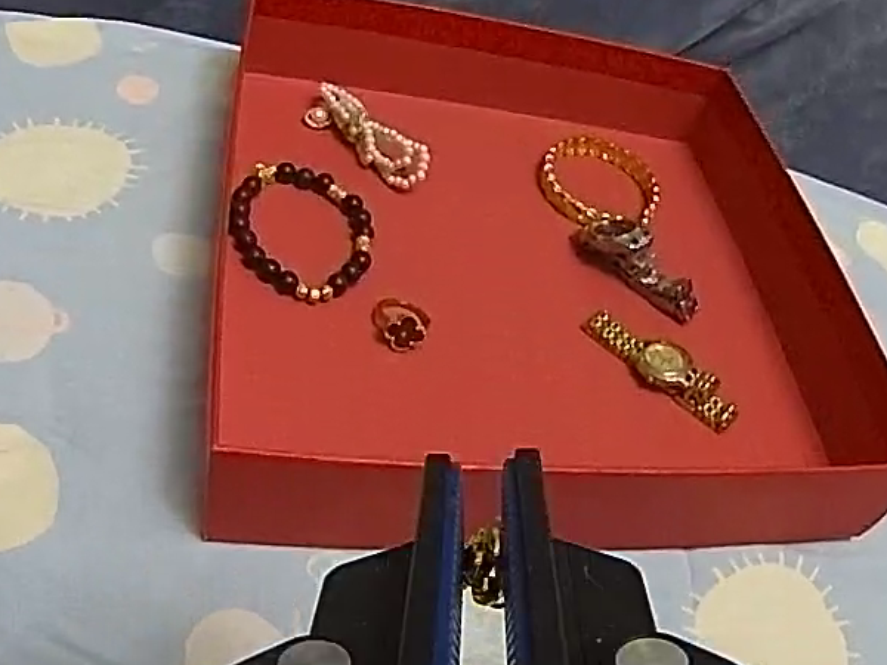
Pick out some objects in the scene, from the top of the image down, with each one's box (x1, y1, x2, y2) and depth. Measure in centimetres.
- pearl bracelet: [303, 83, 430, 192], 37.6 cm
- gold ring: [371, 299, 430, 353], 31.8 cm
- gold wristwatch: [582, 310, 738, 433], 34.3 cm

